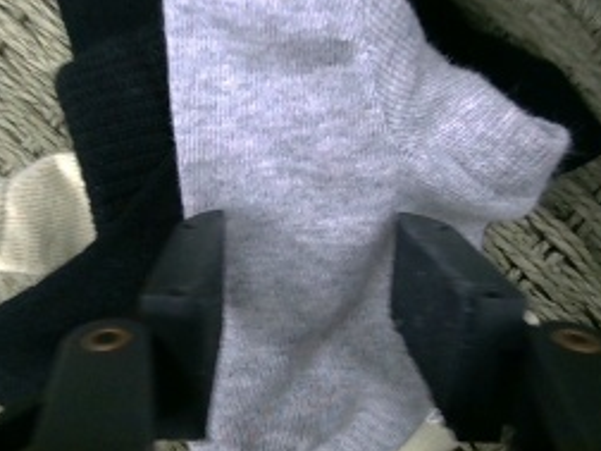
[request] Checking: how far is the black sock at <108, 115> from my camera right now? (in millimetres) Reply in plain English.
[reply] In camera coordinates, the black sock at <108, 115> has a depth of 100 millimetres.
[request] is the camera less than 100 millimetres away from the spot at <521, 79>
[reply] No
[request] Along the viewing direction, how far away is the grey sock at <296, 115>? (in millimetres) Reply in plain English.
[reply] Looking through the camera, the grey sock at <296, 115> is about 94 millimetres away.
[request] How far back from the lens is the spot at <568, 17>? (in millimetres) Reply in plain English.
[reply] The spot at <568, 17> sits 139 millimetres from the camera.
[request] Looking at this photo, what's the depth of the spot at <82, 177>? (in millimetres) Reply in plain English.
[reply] Measured from the camera, the spot at <82, 177> is 97 millimetres away.
